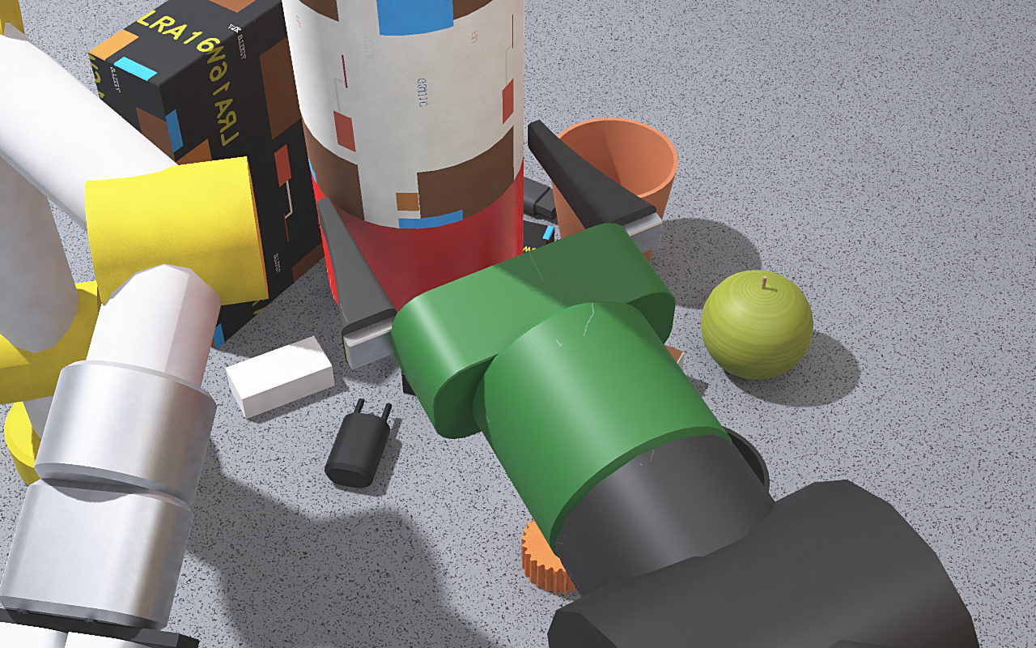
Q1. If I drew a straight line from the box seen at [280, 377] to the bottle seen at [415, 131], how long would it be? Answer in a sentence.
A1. That's roughly 46.2 centimetres.

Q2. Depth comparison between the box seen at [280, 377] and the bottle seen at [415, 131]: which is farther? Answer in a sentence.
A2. The box is deeper.

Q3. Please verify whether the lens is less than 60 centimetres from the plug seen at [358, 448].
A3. No.

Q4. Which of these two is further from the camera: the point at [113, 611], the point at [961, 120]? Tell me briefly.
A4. Looks like the point at [961, 120].

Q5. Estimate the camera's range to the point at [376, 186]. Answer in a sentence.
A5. The point at [376, 186] sits about 54.5 centimetres away.

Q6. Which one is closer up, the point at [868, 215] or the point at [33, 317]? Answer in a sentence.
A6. I'd say the point at [33, 317].

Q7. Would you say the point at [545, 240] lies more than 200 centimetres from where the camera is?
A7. No.

